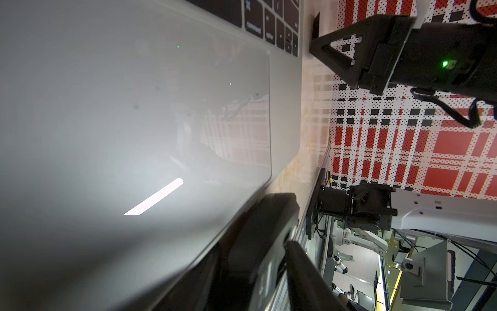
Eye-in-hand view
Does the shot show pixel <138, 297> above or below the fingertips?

Below.

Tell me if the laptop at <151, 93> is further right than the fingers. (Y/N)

N.

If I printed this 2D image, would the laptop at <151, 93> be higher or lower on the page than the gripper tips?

Higher.

